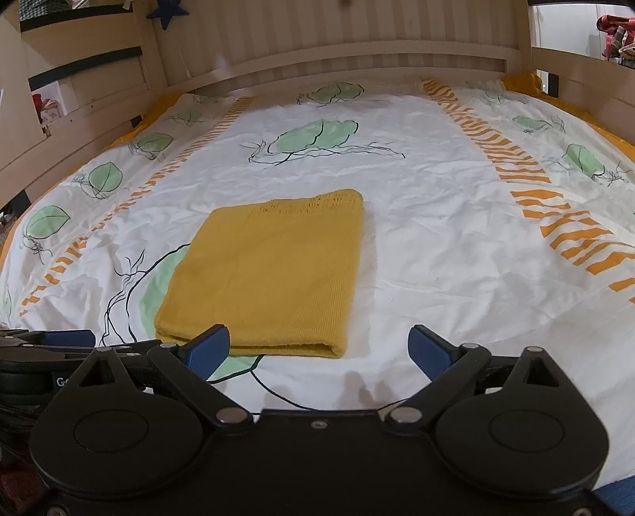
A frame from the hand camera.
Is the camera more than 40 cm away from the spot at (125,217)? Yes.
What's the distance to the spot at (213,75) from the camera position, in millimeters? Roughly 1224 mm from the viewpoint.
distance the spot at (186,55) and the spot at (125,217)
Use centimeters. roughly 123.9 cm
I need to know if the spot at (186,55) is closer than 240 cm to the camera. Yes.
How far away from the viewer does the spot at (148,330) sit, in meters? 0.283 m.
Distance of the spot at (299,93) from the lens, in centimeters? I'd estimate 113.8 cm.
